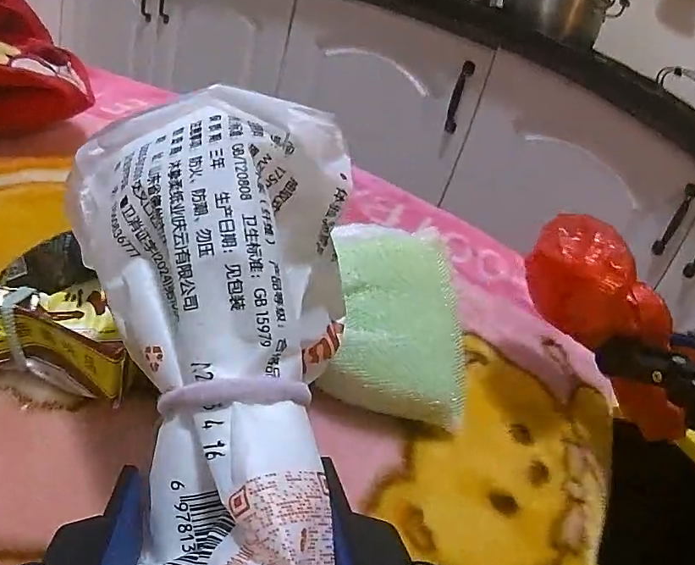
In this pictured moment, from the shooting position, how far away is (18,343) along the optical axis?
162 millimetres

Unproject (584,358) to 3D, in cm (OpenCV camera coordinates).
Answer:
(16.0, 4.4, 32.0)

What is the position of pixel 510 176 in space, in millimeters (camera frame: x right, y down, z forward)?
(274, -176, 822)

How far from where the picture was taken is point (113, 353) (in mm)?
159

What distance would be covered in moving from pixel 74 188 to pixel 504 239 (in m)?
0.818

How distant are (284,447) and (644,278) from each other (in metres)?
0.817

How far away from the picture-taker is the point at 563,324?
0.233m

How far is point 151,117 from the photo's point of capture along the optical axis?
0.121 m

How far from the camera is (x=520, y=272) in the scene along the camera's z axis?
390 mm

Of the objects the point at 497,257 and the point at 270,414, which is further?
the point at 497,257

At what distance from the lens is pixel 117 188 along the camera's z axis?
113 mm

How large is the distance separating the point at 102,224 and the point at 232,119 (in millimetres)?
39

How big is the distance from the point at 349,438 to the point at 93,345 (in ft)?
0.344

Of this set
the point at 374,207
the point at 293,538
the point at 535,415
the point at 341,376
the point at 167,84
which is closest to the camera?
the point at 293,538

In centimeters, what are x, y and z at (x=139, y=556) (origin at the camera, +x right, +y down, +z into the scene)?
(-3.9, 5.3, 8.5)

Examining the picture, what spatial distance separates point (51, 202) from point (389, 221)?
0.231m

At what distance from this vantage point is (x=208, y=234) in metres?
0.103

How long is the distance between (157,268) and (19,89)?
295 millimetres

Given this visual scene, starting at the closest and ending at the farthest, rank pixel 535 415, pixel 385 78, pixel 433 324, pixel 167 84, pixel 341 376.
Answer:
pixel 341 376
pixel 433 324
pixel 535 415
pixel 385 78
pixel 167 84

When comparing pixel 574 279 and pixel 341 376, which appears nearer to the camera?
pixel 341 376

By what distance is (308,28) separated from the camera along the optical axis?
3.003 ft

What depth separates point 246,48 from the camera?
100.3 cm
